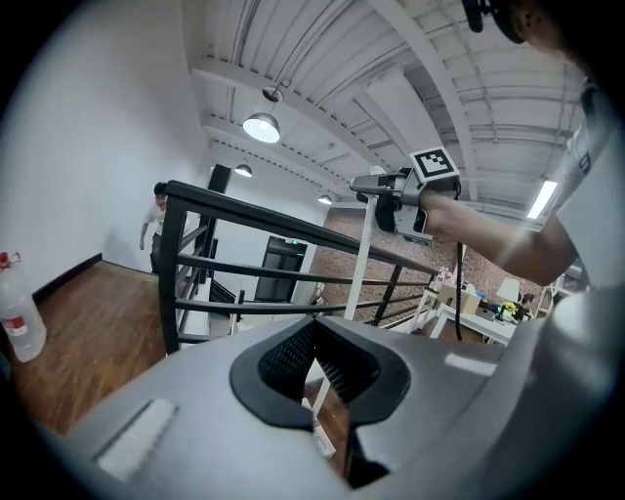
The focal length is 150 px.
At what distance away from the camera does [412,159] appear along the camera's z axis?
0.653 ft

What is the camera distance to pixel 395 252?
13.705 ft

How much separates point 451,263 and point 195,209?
4511 mm

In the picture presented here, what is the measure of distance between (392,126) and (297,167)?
414.7 centimetres

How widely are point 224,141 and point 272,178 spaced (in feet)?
7.364

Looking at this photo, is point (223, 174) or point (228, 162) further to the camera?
point (228, 162)

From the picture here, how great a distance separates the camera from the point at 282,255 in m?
6.839

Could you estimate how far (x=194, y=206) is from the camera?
0.383 metres

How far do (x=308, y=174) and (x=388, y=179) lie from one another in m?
6.024

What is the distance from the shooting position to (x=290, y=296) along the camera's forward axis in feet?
25.045

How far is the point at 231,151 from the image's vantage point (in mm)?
4368

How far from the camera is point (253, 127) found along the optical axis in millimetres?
1564

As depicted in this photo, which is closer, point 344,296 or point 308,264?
point 344,296

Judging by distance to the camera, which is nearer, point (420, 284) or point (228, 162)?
point (420, 284)

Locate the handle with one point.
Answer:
[358, 263]

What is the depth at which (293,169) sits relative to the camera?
5432 mm

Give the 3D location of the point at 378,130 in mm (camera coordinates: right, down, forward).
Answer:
(1145, -2071, 2118)

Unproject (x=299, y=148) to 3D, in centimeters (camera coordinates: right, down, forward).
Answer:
(-41.2, -270.8, 366.9)
